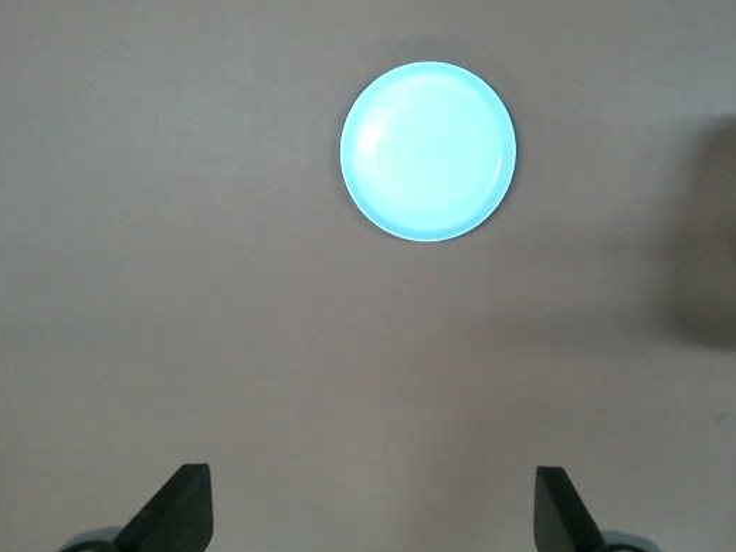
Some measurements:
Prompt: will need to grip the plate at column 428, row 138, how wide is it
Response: 18.5 cm

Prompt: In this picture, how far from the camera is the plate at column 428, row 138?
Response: 58.5 cm

